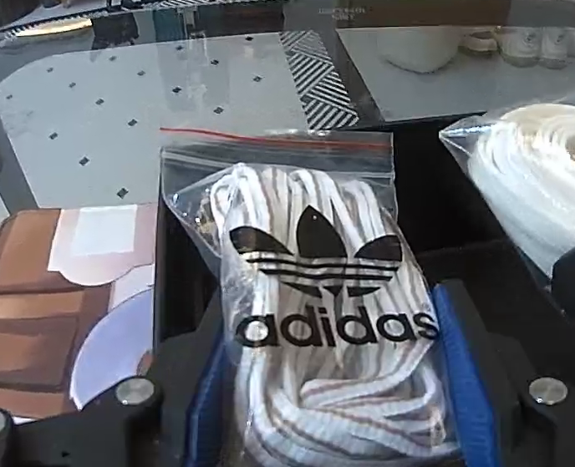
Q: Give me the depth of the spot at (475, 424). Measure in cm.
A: 7.8
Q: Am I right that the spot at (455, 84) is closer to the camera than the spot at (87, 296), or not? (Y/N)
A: N.
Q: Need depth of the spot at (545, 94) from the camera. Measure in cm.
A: 33.2
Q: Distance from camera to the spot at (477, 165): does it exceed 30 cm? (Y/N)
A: N.
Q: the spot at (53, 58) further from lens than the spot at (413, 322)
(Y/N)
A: Y.
